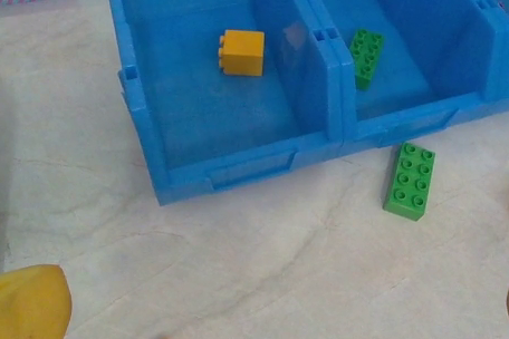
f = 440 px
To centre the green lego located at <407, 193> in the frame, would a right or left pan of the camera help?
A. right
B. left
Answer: A
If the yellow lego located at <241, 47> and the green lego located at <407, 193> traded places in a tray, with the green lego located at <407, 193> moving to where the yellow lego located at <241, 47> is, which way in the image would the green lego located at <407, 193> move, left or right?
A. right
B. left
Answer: B
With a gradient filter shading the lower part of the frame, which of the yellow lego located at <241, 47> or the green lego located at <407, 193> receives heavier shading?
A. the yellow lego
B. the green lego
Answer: B
